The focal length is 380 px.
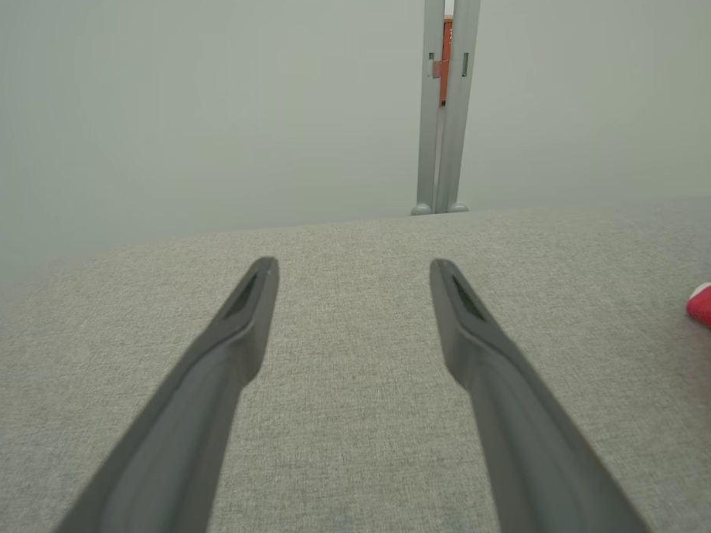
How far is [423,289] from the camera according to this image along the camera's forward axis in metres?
0.291

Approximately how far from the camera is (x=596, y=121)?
0.654 m

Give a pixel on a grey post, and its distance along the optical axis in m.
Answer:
(456, 113), 0.634 m

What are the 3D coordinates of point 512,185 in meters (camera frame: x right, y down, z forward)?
(0.295, -0.154, 0.712)

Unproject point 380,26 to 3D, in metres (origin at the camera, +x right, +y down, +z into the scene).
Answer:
(0.038, -0.365, 0.555)

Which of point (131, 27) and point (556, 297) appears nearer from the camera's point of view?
point (556, 297)

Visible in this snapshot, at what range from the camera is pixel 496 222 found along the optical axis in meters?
0.388

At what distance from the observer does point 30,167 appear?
615 millimetres

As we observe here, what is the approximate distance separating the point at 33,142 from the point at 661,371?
0.855 m

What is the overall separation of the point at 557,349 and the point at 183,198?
0.645 meters

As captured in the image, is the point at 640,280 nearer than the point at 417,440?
No

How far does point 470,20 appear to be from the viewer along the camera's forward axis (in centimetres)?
55.7

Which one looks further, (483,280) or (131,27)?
(131,27)

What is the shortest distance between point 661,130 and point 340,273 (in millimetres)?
714

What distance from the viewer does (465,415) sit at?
0.670ft

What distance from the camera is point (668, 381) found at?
0.708ft

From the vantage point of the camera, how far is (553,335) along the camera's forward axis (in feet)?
0.811

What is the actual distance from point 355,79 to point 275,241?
0.362 meters
